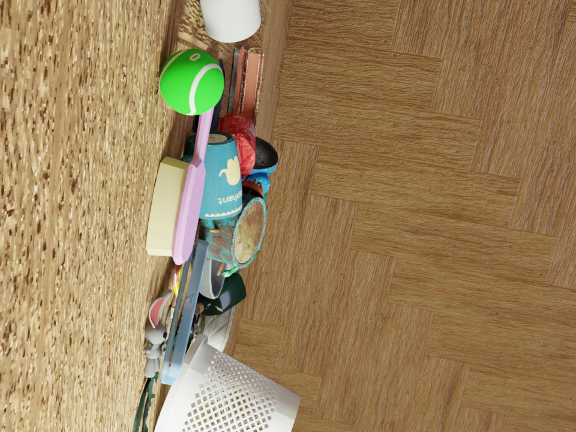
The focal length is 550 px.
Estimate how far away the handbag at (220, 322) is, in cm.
122.8
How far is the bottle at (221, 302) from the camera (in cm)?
109.9
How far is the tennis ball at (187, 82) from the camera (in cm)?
55.7
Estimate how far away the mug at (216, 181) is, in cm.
74.3
